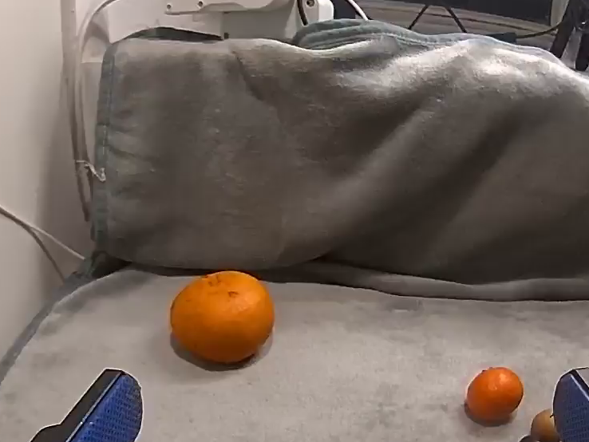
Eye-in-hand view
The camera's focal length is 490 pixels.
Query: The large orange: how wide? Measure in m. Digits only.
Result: 0.074
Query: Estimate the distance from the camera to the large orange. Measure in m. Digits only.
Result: 0.312
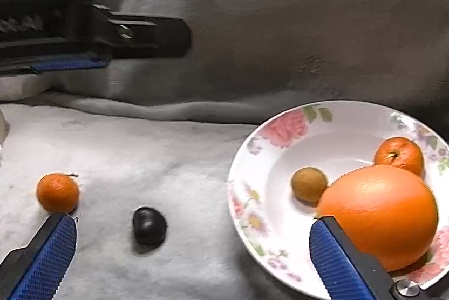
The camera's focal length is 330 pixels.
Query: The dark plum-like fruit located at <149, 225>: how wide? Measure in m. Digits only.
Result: 0.024
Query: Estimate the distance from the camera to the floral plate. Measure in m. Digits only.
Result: 0.204
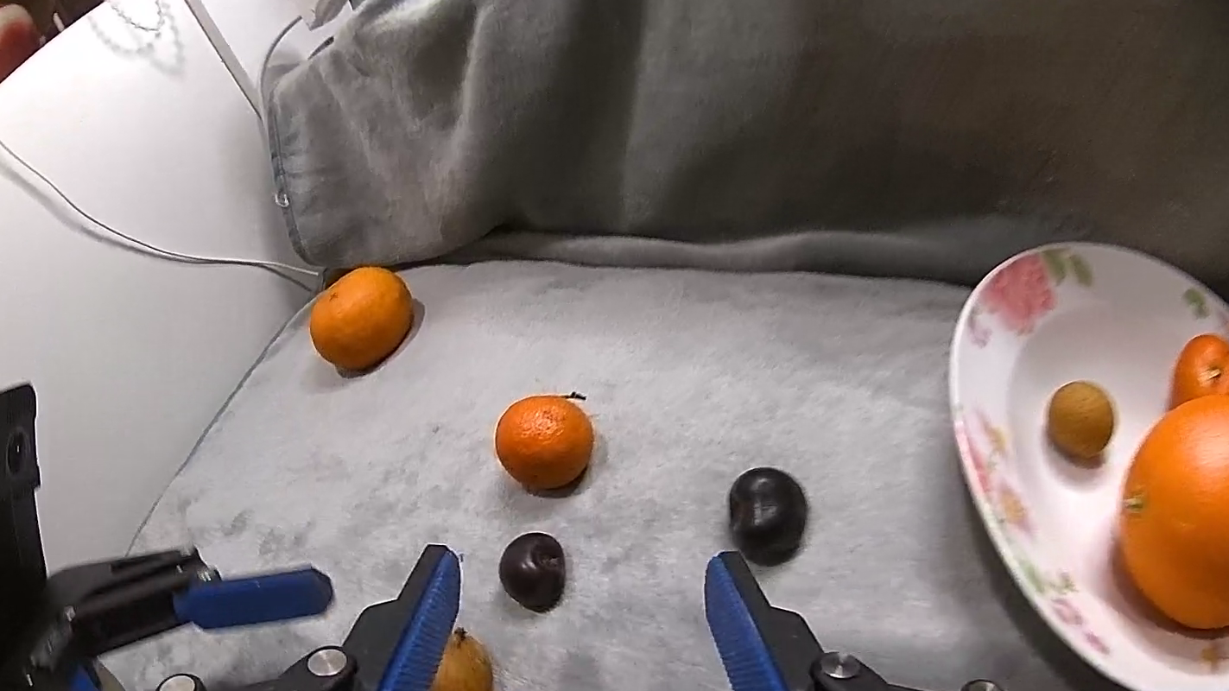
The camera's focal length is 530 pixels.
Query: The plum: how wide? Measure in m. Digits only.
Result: 0.023
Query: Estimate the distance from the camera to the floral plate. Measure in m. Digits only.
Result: 0.137
